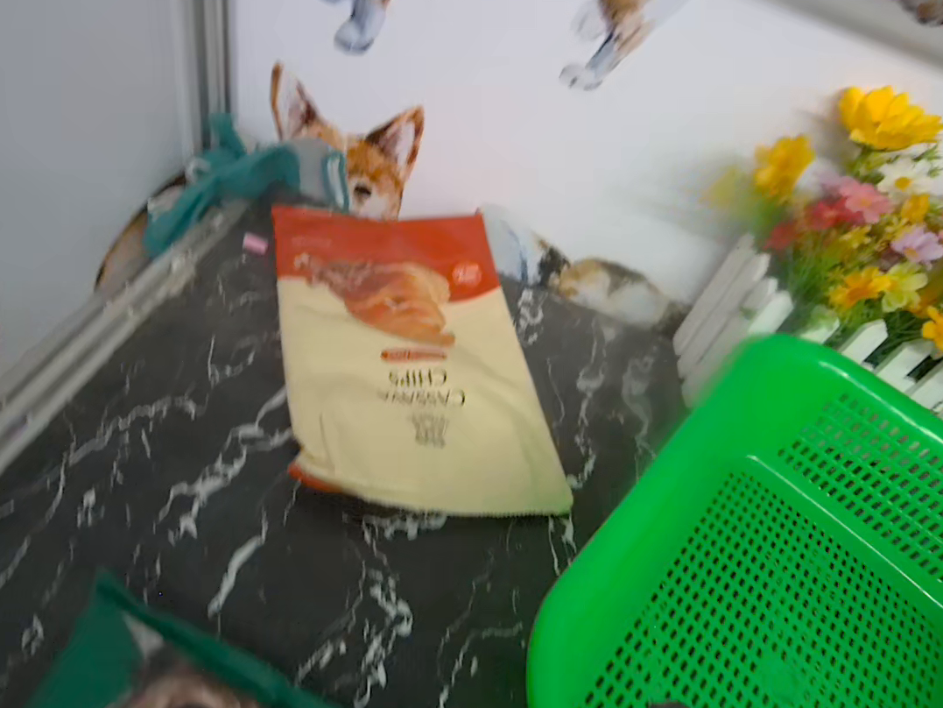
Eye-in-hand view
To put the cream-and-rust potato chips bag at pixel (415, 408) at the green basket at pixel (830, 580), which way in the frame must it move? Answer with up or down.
down

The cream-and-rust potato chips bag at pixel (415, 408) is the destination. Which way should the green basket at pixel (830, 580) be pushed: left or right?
left

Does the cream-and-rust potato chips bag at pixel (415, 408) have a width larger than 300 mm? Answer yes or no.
No.

